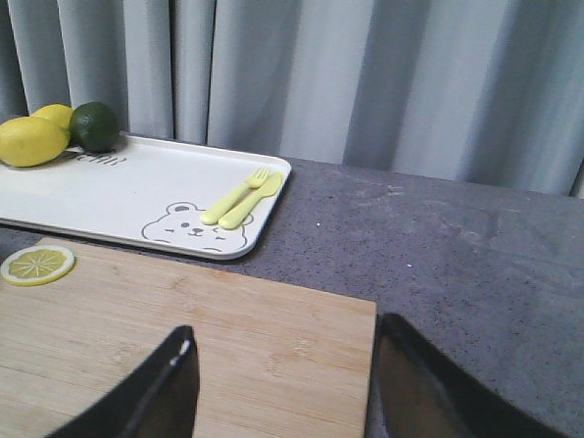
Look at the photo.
In the picture, does the slice sit to the left or to the right of the jaws of the gripper?
A) right B) left

B)

To get to the cutting board located at column 286, row 350, must the slice move right or left in the picture?
A) left B) right

B)

Advancing 10cm: do the gripper fingertips stop short of the cutting board located at column 286, row 350?
A) No B) Yes

B)

Considering only the image's vertical axis, to reach the cutting board located at column 286, row 350, which way does the slice need to move?
A) up B) down

B)

Hey, if I nudge the gripper 14cm forward, are the fingertips going to end up past the slice?
A) No B) Yes

A)

